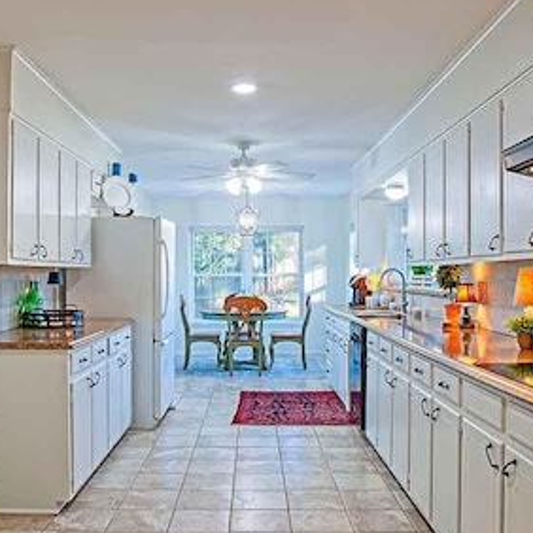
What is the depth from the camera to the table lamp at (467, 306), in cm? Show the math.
Edge pixels: (466, 282), (466, 328)
Real size across the view: about 30.8 cm
Size in the image = 328 - 282 = 46 px
Focal length: about 680 px
Depth = focal length * real size / size in the image = 680 * 30.8 / 46 = 455.3 cm
